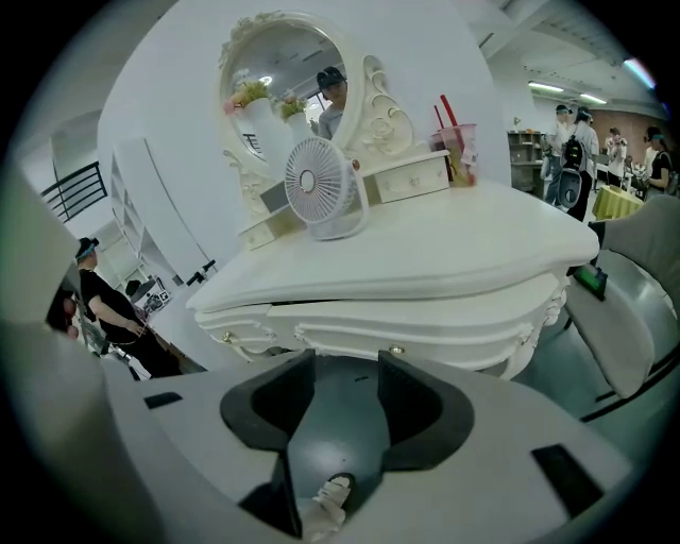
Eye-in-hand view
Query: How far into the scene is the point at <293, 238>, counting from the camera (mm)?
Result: It's about 462 millimetres away.
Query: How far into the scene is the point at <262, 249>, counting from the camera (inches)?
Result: About 21.0 inches from the camera.
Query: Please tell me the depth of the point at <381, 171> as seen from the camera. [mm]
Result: The camera is 339 millimetres from the point at <381, 171>.
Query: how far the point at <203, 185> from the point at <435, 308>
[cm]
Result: Around 106.4 centimetres.
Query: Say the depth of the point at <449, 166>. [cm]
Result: Close to 29.1 centimetres.
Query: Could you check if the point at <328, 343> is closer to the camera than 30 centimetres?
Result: yes
